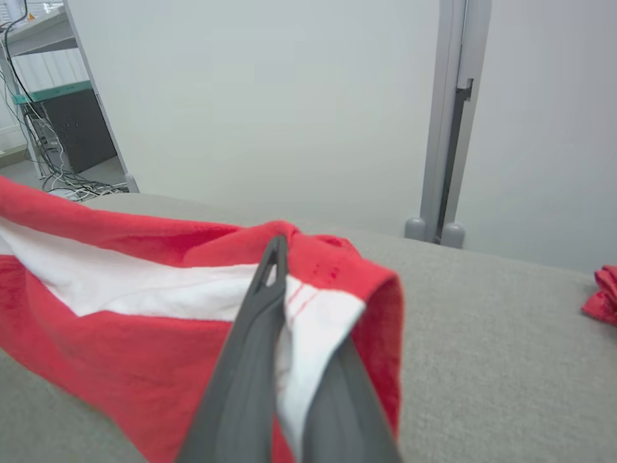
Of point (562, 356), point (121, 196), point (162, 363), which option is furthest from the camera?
point (121, 196)

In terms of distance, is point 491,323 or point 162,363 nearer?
point 162,363

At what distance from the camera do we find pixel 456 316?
0.264 metres

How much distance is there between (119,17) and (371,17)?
2.141ft

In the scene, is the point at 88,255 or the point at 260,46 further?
the point at 260,46

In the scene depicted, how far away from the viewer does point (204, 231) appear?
139mm

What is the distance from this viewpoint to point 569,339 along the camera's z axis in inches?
9.42

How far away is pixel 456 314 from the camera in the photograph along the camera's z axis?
0.874 feet

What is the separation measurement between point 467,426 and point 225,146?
2.488 ft

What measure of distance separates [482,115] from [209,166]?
65.9 cm

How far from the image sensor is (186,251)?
5.58 inches

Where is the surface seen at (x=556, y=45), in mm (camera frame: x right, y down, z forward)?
(342, -256, 428)

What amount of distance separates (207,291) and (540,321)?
0.269 m

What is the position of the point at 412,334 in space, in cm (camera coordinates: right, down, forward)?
(8.1, 8.0, 24.9)

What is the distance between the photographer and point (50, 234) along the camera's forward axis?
15.0 cm

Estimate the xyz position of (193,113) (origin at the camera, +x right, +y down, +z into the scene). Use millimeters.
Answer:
(-298, -305, 792)

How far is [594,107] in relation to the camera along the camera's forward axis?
0.443 meters

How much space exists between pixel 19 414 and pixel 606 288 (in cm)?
47.7

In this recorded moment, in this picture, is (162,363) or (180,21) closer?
(162,363)

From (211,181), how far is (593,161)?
82.0 centimetres

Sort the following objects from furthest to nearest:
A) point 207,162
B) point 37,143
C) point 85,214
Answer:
point 37,143 > point 207,162 > point 85,214

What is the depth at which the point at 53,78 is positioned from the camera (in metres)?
2.295

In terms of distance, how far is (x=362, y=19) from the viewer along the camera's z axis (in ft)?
1.701
